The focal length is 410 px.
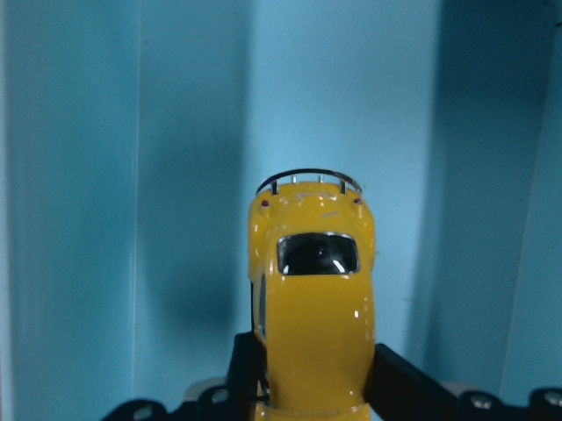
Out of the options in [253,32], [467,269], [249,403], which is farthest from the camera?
[467,269]

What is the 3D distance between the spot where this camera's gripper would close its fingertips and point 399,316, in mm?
92

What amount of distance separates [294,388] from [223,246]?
107mm

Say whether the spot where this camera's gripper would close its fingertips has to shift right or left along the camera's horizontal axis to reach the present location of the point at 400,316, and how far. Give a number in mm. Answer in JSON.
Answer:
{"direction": "right", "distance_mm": 55}

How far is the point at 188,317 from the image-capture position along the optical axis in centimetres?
22.9

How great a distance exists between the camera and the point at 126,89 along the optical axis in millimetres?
199

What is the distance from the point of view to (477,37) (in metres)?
0.213

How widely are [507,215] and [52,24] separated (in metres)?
0.233

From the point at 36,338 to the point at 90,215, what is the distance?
0.054 m

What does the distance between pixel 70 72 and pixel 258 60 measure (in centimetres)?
9.3

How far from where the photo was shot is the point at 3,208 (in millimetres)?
122

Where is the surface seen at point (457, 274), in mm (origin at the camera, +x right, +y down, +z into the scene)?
(98, 38, 231)

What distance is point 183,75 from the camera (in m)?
0.211

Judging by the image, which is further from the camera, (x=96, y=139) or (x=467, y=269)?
(x=467, y=269)

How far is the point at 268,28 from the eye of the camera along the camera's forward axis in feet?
0.686

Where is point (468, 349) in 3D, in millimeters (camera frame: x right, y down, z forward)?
(107, 83, 238)

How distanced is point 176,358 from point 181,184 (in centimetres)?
10.0

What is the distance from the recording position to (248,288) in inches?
8.98

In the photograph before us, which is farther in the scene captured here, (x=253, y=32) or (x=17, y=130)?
(x=253, y=32)

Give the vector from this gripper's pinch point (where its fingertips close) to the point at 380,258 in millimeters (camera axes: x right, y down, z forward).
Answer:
(42, -32, 69)

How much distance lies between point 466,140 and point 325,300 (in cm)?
13.9

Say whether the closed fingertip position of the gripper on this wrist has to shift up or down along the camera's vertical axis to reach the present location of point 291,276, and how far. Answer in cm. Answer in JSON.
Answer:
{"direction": "up", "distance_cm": 3.7}

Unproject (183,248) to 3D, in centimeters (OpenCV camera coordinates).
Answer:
(-5.7, 2.2, 22.3)

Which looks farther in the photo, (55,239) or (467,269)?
(467,269)

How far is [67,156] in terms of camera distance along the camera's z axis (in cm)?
15.3

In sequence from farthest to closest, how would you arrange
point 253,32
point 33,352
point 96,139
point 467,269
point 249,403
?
1. point 467,269
2. point 253,32
3. point 96,139
4. point 33,352
5. point 249,403

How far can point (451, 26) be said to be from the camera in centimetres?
21.2
